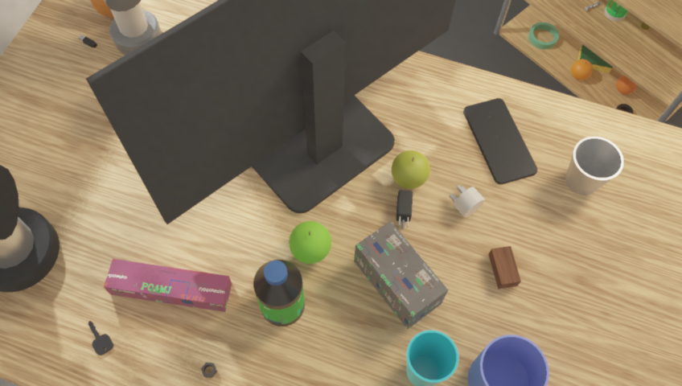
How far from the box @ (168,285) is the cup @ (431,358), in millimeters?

396 millimetres

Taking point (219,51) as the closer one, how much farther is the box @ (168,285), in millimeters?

223 millimetres

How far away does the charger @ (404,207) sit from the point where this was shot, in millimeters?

1049 millimetres

